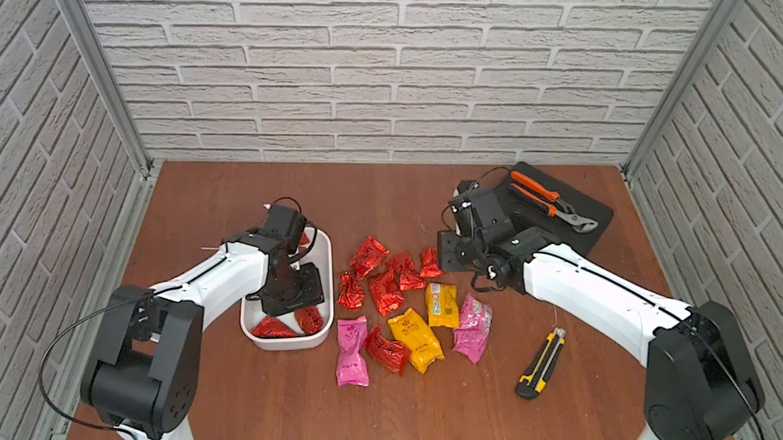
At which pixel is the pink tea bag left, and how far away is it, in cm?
(352, 362), 87.4 cm
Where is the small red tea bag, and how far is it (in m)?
(395, 357), 0.892 m
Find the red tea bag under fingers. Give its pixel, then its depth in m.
(402, 265), 1.021 m
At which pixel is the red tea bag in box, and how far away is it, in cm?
(369, 255), 103.6 cm
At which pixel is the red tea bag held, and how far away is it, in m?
(350, 296), 0.981 m
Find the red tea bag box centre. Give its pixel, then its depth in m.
(385, 288), 0.987 m
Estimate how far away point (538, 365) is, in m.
0.908
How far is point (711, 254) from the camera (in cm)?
99.9
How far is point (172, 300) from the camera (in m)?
0.518
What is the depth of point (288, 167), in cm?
123.3
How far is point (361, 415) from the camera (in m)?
0.865
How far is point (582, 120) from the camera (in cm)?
117.5
